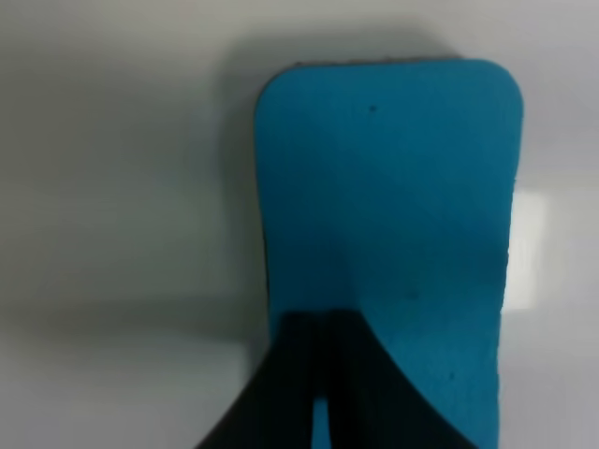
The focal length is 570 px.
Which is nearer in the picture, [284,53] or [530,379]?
[284,53]

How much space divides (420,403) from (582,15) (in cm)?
8.1

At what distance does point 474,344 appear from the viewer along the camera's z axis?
0.12 m

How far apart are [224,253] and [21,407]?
56 millimetres

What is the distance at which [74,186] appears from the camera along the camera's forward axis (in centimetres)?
11.3

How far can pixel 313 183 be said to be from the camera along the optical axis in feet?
0.35

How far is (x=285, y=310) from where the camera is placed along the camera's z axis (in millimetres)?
113

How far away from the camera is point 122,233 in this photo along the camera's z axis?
116 millimetres

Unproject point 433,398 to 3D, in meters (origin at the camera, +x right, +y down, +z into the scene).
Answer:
(0.027, 0.036, 0.119)

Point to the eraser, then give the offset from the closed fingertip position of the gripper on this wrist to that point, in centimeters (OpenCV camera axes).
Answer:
(392, 186), offset (1.5, -3.7, -1.1)

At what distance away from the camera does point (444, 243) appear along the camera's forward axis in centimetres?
11.2

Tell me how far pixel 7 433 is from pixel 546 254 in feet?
0.41

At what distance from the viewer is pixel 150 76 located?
0.356ft

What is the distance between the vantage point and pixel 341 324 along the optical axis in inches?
4.34

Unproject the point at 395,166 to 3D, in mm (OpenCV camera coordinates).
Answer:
(18, -11, 108)

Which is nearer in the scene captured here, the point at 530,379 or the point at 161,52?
the point at 161,52

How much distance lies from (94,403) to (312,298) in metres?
0.06
